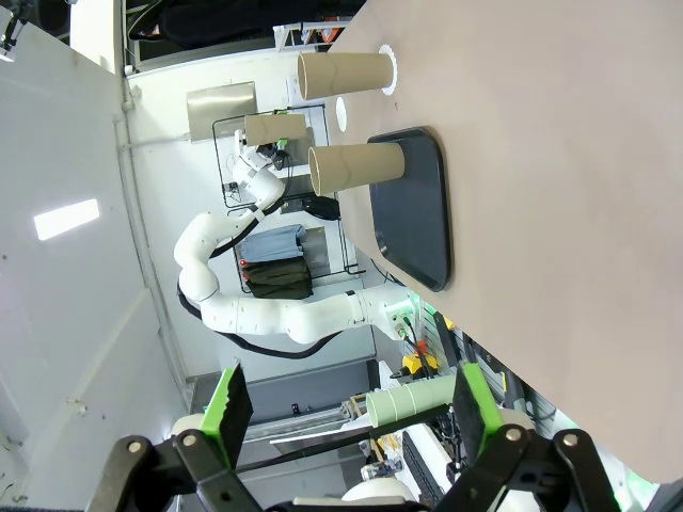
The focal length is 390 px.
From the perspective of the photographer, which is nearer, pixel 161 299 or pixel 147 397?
pixel 147 397

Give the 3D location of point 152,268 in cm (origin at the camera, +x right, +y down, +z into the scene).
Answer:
(-216.5, 2.4, 394.4)

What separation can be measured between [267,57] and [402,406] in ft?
13.169

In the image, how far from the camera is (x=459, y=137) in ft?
1.538

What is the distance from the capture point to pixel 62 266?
7.249 ft

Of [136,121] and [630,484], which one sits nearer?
[630,484]

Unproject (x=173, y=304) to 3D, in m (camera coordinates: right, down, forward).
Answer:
(-2.047, 0.455, 4.256)

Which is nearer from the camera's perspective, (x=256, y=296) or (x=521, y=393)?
(x=521, y=393)

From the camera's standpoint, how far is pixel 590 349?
30.9 cm

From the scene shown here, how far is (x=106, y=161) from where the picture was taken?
9.887 feet

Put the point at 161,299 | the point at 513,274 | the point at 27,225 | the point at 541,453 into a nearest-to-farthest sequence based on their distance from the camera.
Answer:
the point at 541,453
the point at 513,274
the point at 27,225
the point at 161,299

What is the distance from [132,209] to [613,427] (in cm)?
419.5

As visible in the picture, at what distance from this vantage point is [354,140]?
3.029 feet

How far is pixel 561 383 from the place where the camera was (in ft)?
1.167

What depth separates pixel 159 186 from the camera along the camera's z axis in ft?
12.560

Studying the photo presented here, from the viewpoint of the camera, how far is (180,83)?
355.8cm

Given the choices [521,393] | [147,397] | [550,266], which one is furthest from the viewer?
[147,397]

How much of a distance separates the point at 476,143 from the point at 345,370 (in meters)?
4.890

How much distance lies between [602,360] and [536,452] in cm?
27.4

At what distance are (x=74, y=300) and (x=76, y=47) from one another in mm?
2556

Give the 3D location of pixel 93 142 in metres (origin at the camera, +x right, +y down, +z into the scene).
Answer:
(-2.188, -1.069, 2.725)

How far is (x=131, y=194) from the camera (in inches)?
139.35

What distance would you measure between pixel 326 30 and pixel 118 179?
7.989 feet
